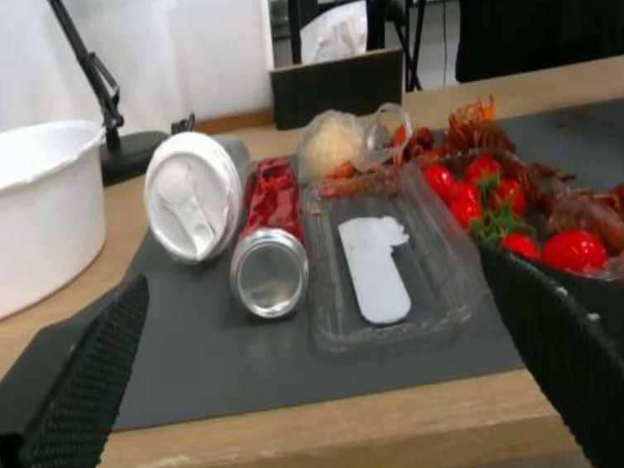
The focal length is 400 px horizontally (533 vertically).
Operator: What depth would a depth sensor at the camera report for the can seen at column 268, row 254 (cm)? Round it. Digits only.
Robot: 28
Operator: Tell me the distance from the camera to point column 388, row 196. In cm, please. Round it. Digits only.
Robot: 41
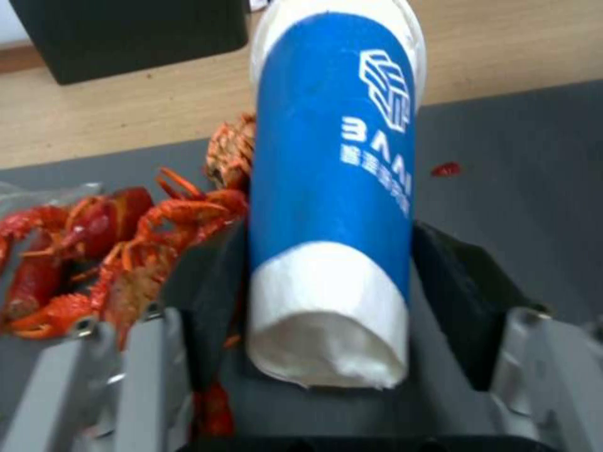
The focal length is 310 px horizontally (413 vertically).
Operator: What depth would a depth sensor at the camera report for the paper cup seen at column 330, row 182 (cm)? Round it. Digits only.
Robot: 11
Operator: Tell me the distance from the camera to point column 330, row 34. In cm, please. Round it. Digits only.
Robot: 13
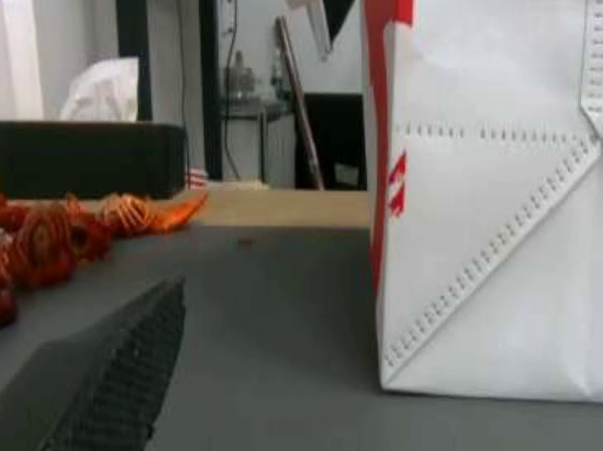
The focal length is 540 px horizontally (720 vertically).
Operator: What depth would a depth sensor at the camera report for point column 480, row 390 (cm)? Round it. Digits only.
Robot: 24
Operator: Tell me the distance from the camera to the dark grey mat seen at column 269, row 356. In cm, please. Round it. Digits only.
Robot: 30
